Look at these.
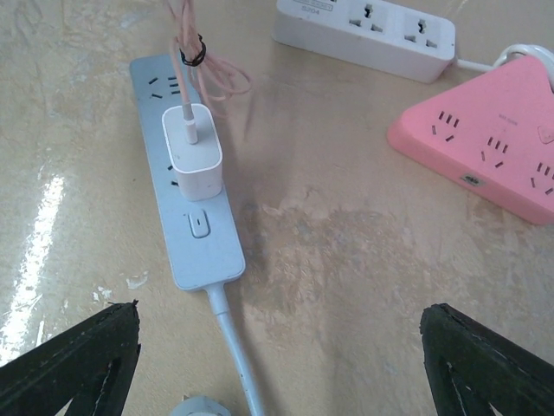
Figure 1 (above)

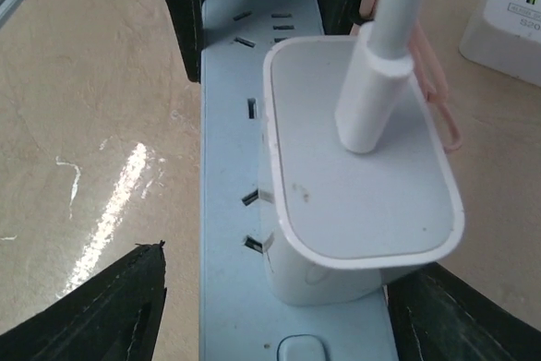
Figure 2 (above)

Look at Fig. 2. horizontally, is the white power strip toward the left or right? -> right
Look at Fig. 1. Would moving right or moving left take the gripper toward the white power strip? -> right
